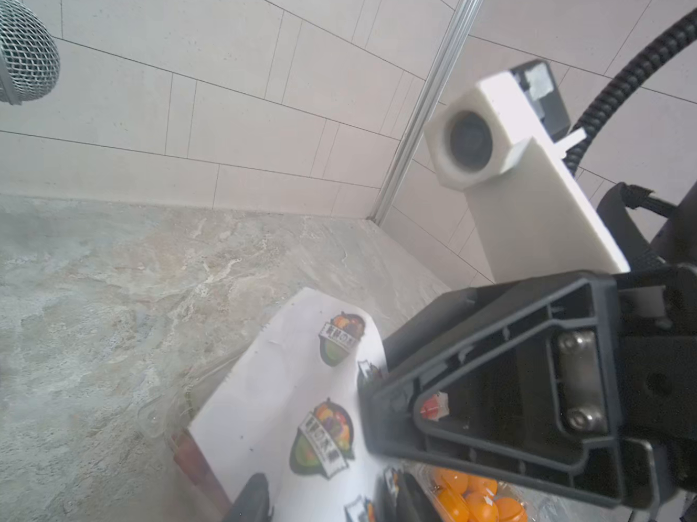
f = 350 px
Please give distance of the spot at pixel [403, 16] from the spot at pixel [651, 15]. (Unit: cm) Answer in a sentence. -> A straight line from the spot at pixel [403, 16] to the spot at pixel [651, 15] would be 38.7 cm long.
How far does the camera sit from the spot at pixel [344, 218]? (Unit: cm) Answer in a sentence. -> From where the picture was taken, the spot at pixel [344, 218] is about 83.0 cm away.
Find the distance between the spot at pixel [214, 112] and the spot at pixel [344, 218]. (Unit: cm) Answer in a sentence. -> The direct distance between the spot at pixel [214, 112] and the spot at pixel [344, 218] works out to 34.6 cm.
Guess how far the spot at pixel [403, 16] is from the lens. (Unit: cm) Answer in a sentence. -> In this image, the depth of the spot at pixel [403, 16] is roughly 70.9 cm.
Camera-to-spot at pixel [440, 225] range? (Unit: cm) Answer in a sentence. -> The spot at pixel [440, 225] sits 85.7 cm from the camera.
